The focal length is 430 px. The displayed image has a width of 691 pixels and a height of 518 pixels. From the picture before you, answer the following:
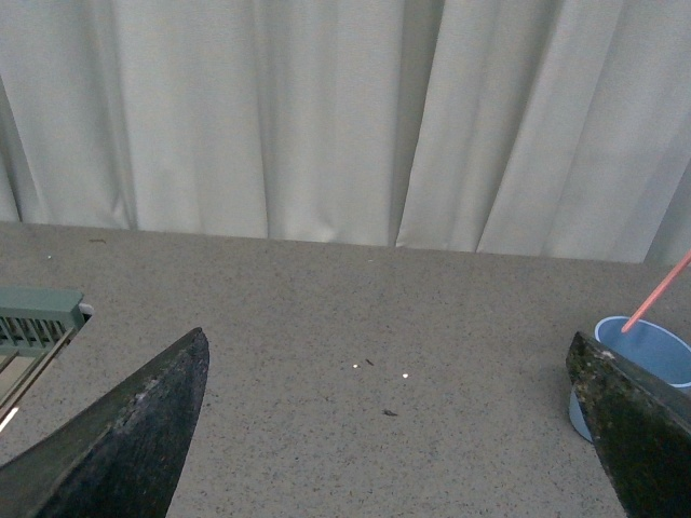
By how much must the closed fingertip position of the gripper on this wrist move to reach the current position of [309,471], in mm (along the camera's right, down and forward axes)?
(-40, 153, 257)

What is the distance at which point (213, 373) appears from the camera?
0.439 metres

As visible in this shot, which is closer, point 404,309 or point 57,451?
point 57,451

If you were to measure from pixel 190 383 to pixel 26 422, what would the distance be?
16.03 inches

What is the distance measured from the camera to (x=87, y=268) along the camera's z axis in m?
0.580

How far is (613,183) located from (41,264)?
795 mm

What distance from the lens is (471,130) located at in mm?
564

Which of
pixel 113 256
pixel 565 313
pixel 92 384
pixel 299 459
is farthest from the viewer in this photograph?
pixel 113 256

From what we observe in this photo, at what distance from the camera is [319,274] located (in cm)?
59.5

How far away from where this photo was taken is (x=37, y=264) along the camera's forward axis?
582 mm

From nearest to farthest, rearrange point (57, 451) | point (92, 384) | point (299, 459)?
point (57, 451) → point (299, 459) → point (92, 384)

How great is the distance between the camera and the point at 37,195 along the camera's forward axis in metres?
0.636

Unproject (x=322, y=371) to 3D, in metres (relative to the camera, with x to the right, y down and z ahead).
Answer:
(-0.024, 0.110, 0.449)

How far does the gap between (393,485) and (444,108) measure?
42.9cm

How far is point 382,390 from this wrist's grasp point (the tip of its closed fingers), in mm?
349

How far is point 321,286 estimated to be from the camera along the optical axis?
0.571m

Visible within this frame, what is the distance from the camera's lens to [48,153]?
23.28 inches

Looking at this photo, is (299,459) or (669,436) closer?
(669,436)

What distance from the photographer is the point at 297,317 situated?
20.37 inches

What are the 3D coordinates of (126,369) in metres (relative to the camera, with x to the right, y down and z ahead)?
(-0.224, 0.106, 0.440)

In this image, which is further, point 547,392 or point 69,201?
point 69,201

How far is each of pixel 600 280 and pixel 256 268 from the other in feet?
1.629

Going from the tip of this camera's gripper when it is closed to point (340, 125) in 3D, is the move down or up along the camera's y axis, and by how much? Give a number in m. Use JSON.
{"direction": "up", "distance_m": 0.203}

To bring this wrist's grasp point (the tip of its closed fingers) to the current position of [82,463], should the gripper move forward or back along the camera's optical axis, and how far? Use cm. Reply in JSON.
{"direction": "back", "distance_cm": 4.1}

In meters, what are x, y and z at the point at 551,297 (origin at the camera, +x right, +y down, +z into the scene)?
(0.279, 0.042, 0.581)

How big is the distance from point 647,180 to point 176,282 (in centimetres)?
65.3

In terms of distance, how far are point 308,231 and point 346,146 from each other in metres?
0.149
